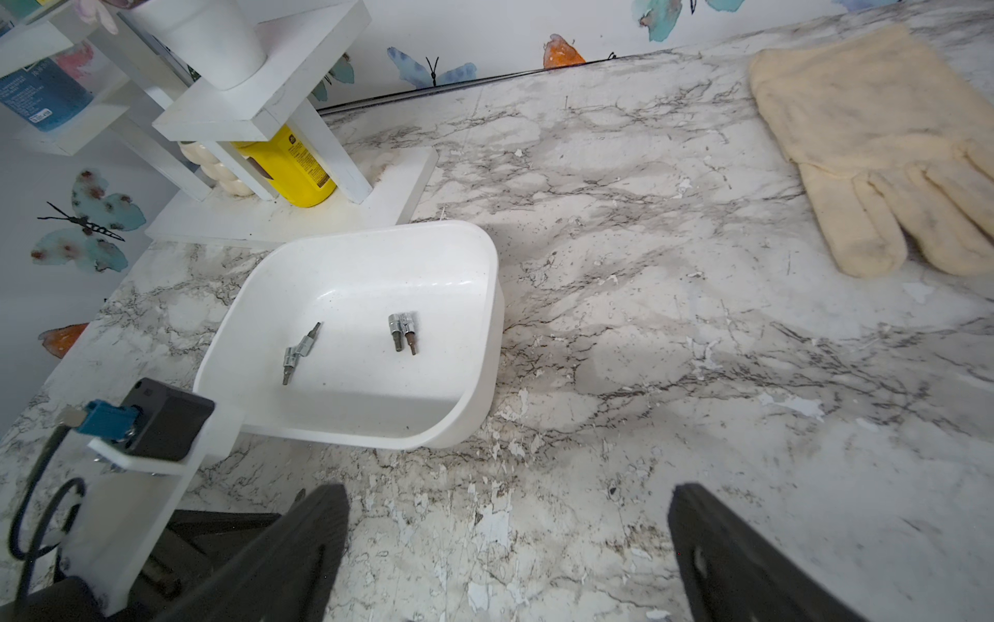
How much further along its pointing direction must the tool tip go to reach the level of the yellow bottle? 13.0 in
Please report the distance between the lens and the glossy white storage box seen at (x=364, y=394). 11.8 in
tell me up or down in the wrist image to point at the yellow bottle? up
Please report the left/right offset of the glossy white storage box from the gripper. left: 4.7 in
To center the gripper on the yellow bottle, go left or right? left
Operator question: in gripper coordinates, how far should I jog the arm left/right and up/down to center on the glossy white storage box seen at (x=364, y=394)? left: 4.7 in and down: 4.2 in
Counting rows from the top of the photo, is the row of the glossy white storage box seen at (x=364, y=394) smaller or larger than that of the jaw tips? smaller
